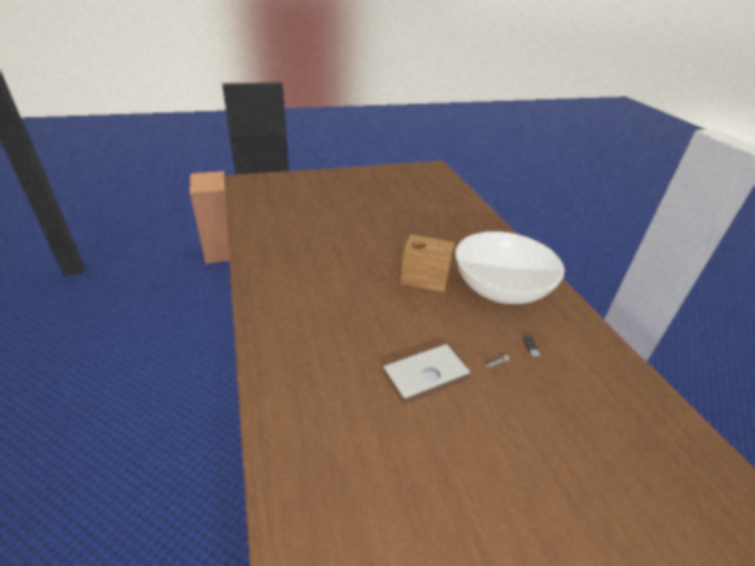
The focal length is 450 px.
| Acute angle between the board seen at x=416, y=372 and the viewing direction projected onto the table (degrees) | 61 deg |
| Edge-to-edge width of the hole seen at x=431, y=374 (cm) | 2.8 cm |
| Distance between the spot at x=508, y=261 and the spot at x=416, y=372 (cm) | 37.1 cm |
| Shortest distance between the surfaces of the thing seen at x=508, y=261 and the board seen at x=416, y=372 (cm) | 13.3 cm |
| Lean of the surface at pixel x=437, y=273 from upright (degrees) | 0 deg |
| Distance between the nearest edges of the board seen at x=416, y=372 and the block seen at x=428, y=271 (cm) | 15.8 cm |
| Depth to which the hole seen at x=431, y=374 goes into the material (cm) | 1.1 cm |
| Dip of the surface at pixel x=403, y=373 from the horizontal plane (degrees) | 0 deg |
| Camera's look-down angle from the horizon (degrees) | 38 deg |
